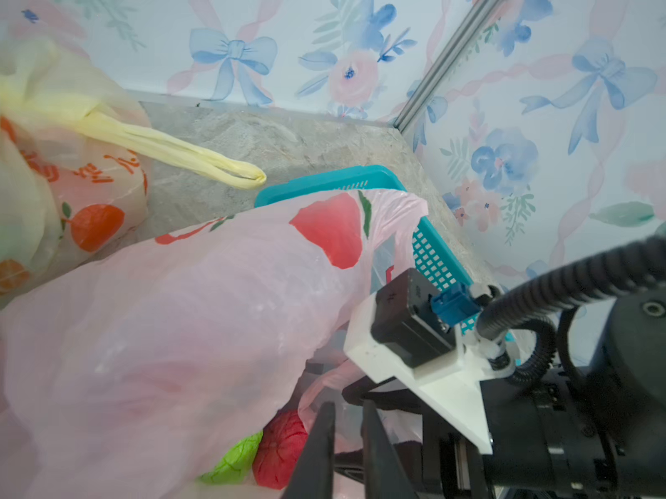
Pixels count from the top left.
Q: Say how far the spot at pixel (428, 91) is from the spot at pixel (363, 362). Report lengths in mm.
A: around 787 mm
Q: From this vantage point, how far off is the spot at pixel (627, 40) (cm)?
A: around 46.4 cm
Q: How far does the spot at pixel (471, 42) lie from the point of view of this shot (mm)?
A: around 656 mm
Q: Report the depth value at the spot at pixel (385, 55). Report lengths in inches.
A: around 24.2 in
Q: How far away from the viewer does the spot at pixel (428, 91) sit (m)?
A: around 0.733 m
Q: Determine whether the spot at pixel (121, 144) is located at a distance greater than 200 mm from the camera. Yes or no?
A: yes
